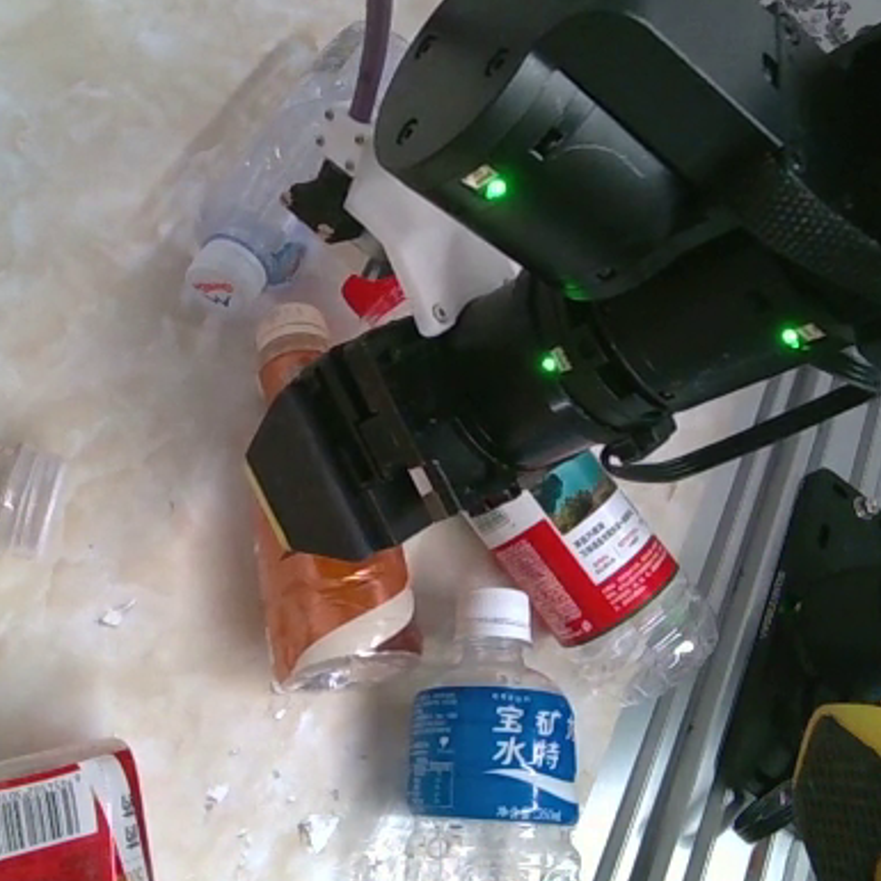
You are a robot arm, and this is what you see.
Compute the lateral displacement of the brown bottle from the center of the fingertips. Give it in centimetres. Format: JSON Positive means right.
Answer: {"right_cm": -0.3}
